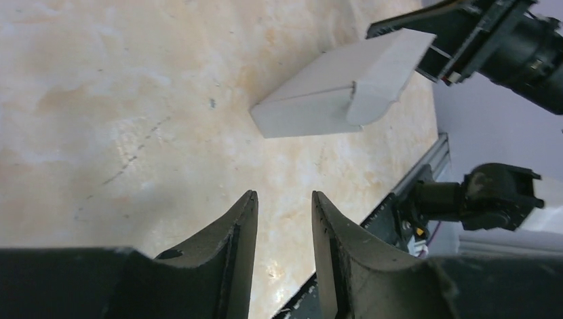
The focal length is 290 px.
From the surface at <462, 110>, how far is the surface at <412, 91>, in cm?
Roughly 23.0 cm.
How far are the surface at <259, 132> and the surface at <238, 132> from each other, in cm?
Roughly 2.1 cm.
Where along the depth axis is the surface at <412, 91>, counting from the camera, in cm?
Roughly 52.3 cm.
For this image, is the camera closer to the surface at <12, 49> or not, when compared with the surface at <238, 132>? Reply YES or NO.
YES.
